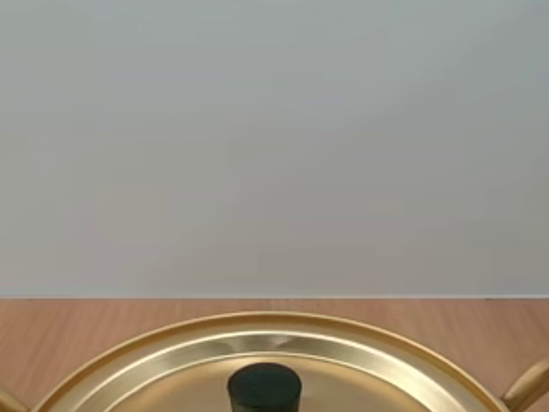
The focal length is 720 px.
**Question:** How much distance lies between the spot at 313,403 and the spot at 226,266, point to point? (Unit: cm) No need to be exact. Use a full sentence.
**Answer:** The segment joining the spot at 313,403 and the spot at 226,266 has a length of 20 centimeters.

**Question:** Give me the range from the camera to the spot at 394,352. (Unit: cm) No need to be exact. Use a full sentence.
**Answer:** From the lens, the spot at 394,352 is about 27 centimeters away.

**Question:** Could you estimate how far the spot at 160,68 is from the camera? (Unit: cm) No need to be exact. Use a full sentence.
**Answer:** The camera is separated from the spot at 160,68 by 38 centimeters.

**Question:** In this picture, how far from the camera is the spot at 226,266? (Unit: cm) No need to be exact. Use a full sentence.
**Answer:** From the viewpoint of this photo, the spot at 226,266 is 44 centimeters away.

**Question:** Tell me: the spot at 313,403 or the spot at 463,85, which is nearer the camera? Use a full sentence.
**Answer:** Of the spot at 463,85 and the spot at 313,403, the one nearer the lens is the spot at 313,403.

**Question:** Depth to the spot at 359,24, please. (Unit: cm) No need to be exact. Use a full sentence.
**Answer:** In camera coordinates, the spot at 359,24 has a depth of 37 centimeters.

